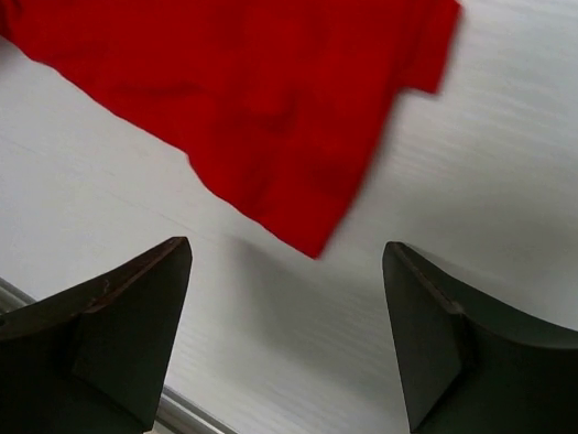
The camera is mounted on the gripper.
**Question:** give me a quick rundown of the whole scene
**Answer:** A piece of red fabric, possibly a garment, lies on a pale flat surface and runs off the top of the frame. Two gripper fingers come in from the bottom corners, open and not touching the fabric. A metallic-looking edge strip shows at the lower left.

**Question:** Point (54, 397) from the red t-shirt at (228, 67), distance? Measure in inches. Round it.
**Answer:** 4 in

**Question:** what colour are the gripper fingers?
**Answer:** The gripper fingers are black.

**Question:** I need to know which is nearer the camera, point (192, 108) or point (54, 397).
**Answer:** Point (54, 397)

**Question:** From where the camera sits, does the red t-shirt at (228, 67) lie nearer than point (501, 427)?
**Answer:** No

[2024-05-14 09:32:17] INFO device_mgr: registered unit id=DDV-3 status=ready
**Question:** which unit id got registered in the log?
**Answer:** DDV-3

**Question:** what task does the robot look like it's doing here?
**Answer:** handling or folding cloth

